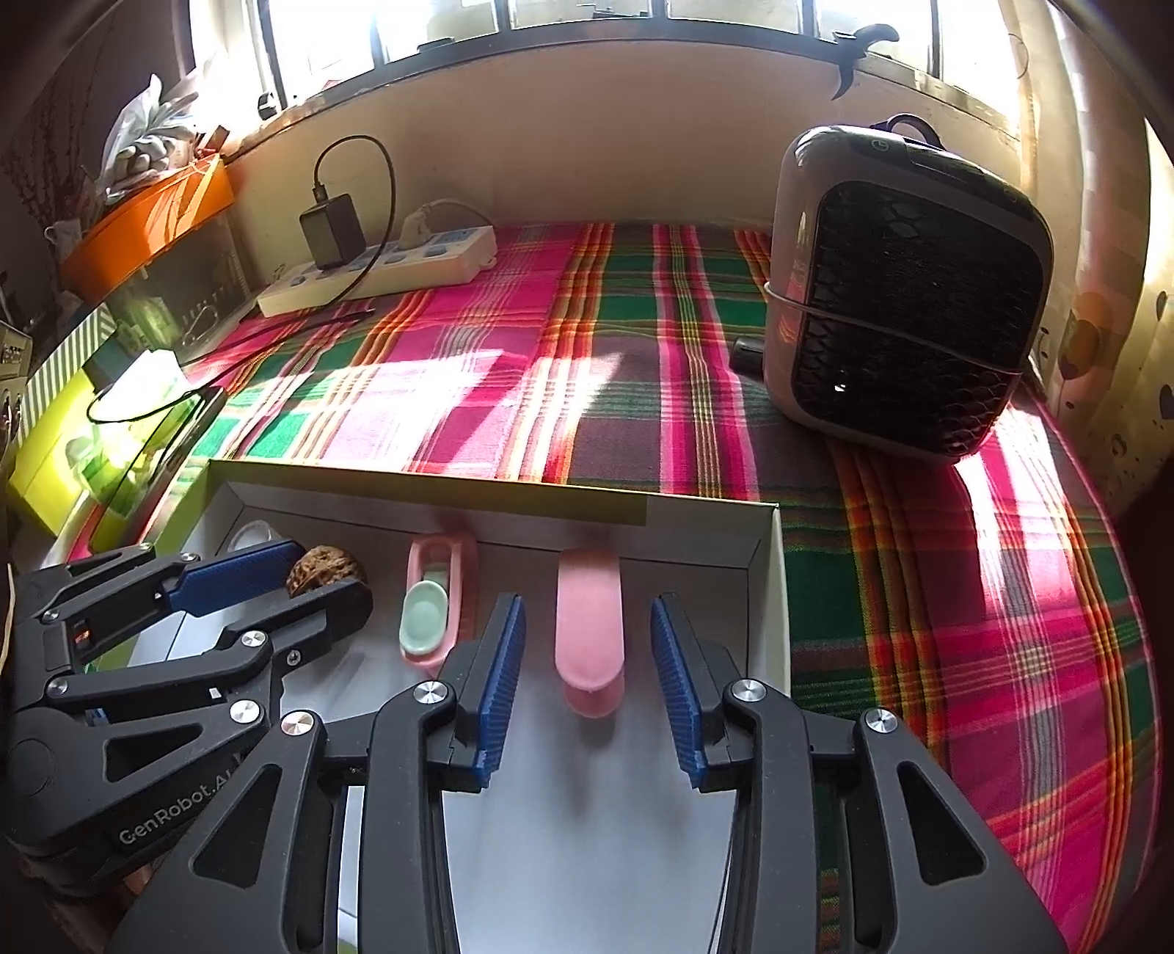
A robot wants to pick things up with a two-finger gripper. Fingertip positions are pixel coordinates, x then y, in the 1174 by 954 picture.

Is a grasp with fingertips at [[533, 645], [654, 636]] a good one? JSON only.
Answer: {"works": true}

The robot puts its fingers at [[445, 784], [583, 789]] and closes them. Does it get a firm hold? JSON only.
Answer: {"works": false, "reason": "misses"}

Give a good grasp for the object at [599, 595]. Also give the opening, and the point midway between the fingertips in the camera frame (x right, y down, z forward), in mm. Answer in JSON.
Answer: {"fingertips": [[527, 641], [660, 637]], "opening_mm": 40, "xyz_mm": [3, 44, 129]}

